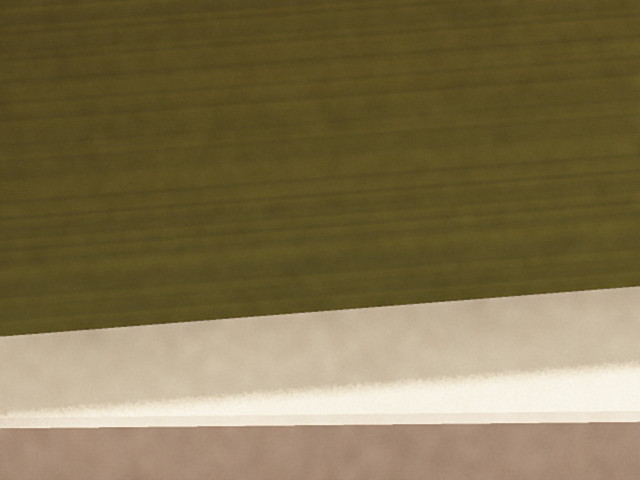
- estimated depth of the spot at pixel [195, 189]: 0.390 meters
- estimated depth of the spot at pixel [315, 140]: 0.387 meters
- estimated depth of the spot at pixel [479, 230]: 0.400 meters
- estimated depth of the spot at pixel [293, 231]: 0.396 meters
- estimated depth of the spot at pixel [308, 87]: 0.381 meters
